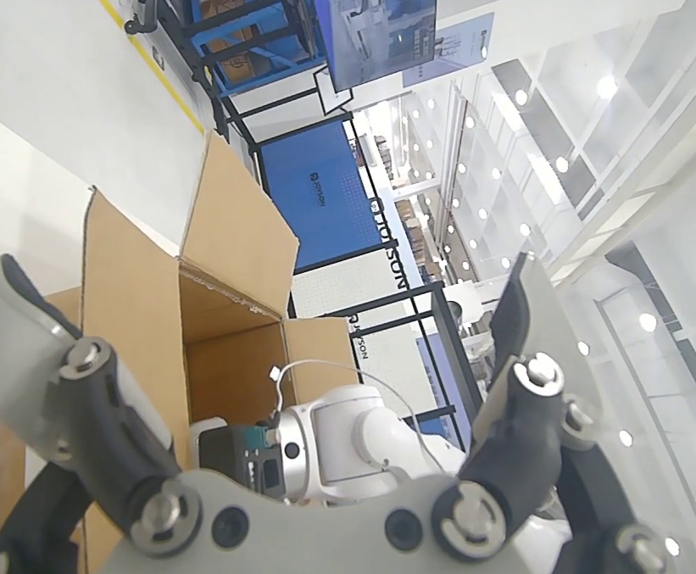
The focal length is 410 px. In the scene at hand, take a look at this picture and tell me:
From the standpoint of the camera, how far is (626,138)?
4349 millimetres

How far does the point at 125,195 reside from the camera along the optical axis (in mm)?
1640

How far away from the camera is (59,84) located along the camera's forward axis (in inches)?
53.21

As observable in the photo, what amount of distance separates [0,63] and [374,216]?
2.809 metres

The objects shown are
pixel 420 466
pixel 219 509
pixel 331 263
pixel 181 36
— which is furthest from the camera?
pixel 331 263

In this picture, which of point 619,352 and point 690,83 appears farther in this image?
point 619,352

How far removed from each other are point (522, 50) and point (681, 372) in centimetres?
420.7

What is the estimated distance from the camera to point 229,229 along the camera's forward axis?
38.0 centimetres

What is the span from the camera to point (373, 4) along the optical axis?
2393 mm

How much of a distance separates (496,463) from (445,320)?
1.132 meters

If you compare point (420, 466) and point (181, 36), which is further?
point (181, 36)

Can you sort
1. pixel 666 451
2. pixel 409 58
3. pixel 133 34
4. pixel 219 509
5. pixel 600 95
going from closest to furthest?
1. pixel 219 509
2. pixel 133 34
3. pixel 409 58
4. pixel 600 95
5. pixel 666 451

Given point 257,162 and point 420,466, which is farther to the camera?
point 257,162

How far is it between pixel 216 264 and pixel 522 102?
5.982 metres

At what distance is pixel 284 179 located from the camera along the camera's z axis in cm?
385.7

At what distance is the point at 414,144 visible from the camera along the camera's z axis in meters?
5.882

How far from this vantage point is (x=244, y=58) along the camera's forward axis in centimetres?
301.5

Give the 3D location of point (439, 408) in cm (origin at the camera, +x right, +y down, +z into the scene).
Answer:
(67.4, 89.0, 315.2)

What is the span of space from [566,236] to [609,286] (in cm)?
100.6

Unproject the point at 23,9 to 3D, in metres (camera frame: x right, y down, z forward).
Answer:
(-1.166, -0.987, 1.223)

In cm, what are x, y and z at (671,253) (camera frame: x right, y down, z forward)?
(382.3, -39.5, 486.9)

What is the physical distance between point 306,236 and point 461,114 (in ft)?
11.393

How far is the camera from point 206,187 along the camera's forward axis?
13.05 inches
